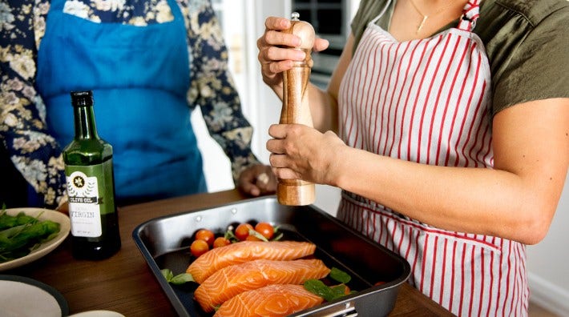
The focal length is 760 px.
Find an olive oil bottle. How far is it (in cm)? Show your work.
Position in the image: (90, 186)
Opposite edges: (81, 91), (95, 259)
Span in the image = √((95 − 81)² + (259 − 91)²) = 169 px
True span ≈ 23.0 cm
Depth = focal length × true span / span in the image = 760 × 23.0 / 169 = 103.4 cm
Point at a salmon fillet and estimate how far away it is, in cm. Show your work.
Position in the image: (255, 278)
Opposite edges: (194, 293), (325, 266)
Span in the image = √((325 − 194)² + (293 − 266)²) = 134 px
True span ≈ 18.0 cm
Depth = focal length × true span / span in the image = 760 × 18.0 / 134 = 102.1 cm
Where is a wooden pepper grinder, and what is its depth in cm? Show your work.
Position in the image: (297, 110)
Opposite edges: (294, 204), (297, 14)
Span in the image = √((297 − 294)² + (204 − 14)²) = 190 px
True span ≈ 24.6 cm
Depth = focal length × true span / span in the image = 760 × 24.6 / 190 = 98.4 cm
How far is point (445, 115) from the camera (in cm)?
105.4
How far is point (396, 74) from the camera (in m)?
1.11
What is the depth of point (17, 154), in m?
1.30
